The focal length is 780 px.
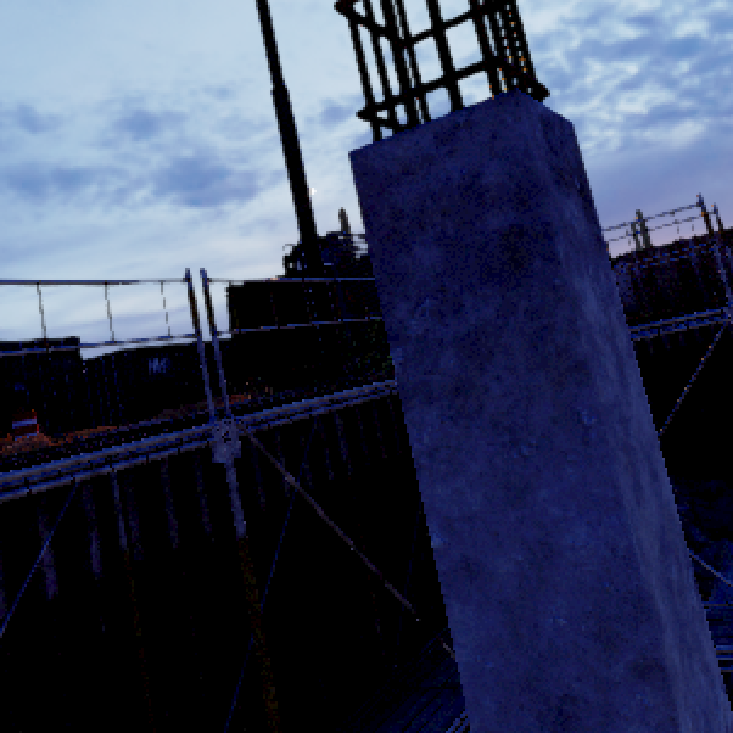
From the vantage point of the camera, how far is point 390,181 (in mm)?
2431

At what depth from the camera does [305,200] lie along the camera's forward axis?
46.9 ft

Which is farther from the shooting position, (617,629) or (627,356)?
(627,356)

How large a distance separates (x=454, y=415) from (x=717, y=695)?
118 centimetres

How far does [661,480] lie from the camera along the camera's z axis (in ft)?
8.53

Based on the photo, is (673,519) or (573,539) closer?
(573,539)

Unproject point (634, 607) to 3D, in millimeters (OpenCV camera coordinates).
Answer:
(716, 619, 2202)

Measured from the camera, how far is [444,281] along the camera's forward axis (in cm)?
238

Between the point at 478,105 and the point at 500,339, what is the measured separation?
2.31ft

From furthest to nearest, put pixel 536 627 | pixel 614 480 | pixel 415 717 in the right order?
1. pixel 415 717
2. pixel 536 627
3. pixel 614 480

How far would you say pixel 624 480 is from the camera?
7.35 ft

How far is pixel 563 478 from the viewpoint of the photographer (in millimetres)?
2258

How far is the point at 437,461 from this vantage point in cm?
246

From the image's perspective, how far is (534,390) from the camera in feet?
7.45

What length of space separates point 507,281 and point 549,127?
1.83ft

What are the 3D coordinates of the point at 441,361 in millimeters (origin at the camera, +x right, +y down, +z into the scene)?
(234, -28, 2409)

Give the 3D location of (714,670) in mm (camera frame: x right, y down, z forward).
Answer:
(1095, 925, 2625)

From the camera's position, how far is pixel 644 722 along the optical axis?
87.7 inches

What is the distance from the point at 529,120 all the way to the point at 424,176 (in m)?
0.36

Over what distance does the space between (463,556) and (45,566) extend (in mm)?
5954

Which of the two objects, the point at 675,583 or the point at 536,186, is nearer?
the point at 536,186

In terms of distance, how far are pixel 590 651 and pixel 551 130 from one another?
1527 millimetres

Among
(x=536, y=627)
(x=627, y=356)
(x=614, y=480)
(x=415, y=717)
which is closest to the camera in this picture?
(x=614, y=480)
